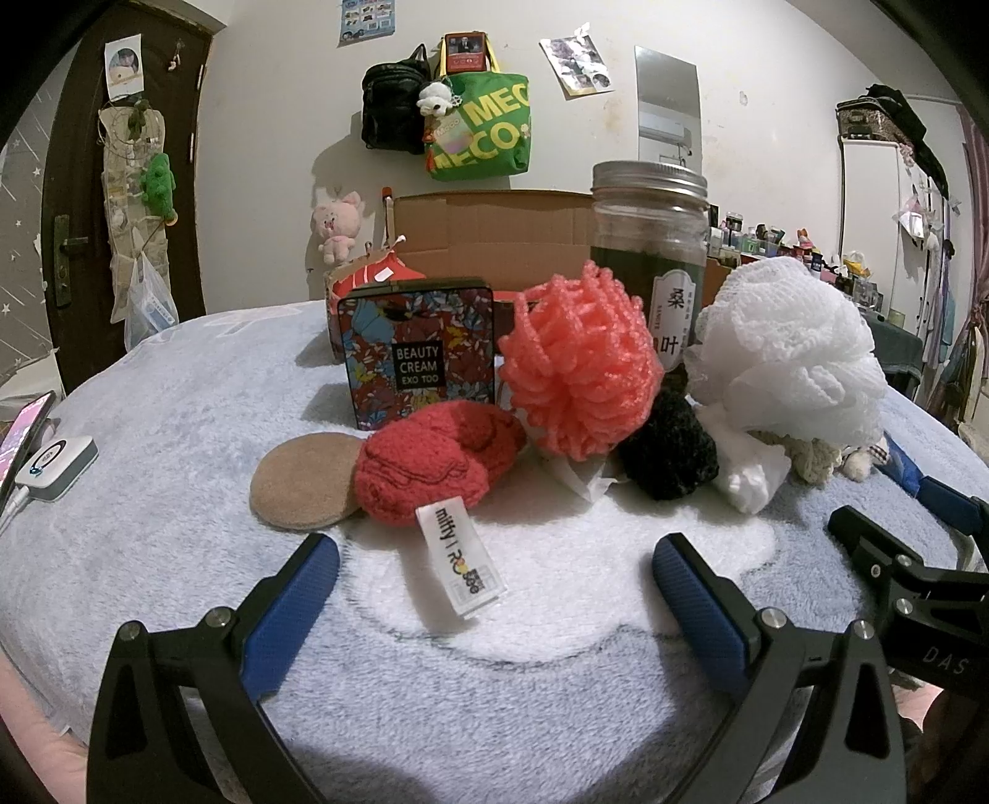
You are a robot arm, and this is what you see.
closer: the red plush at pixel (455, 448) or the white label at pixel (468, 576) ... the white label
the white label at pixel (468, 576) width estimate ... 1.3cm
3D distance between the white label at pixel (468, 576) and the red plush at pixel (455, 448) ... 4.1cm
